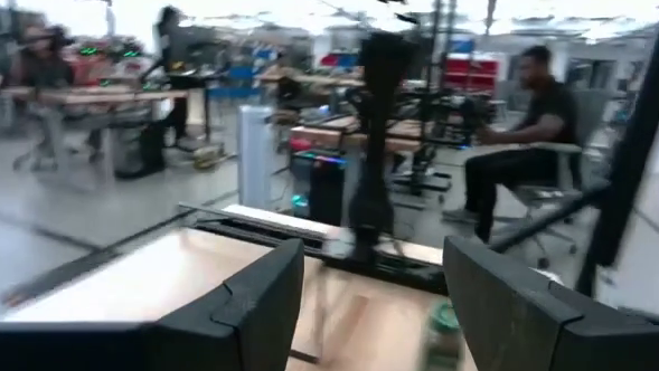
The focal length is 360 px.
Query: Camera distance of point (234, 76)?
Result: The depth is 443.9 centimeters.
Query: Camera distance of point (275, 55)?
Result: The depth is 440.5 centimeters.
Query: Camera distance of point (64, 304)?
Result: The depth is 54.6 centimeters.
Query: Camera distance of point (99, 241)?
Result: The depth is 239.7 centimeters.
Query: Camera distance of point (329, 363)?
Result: The depth is 47.0 centimeters.
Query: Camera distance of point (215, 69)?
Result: The depth is 436.6 centimeters.
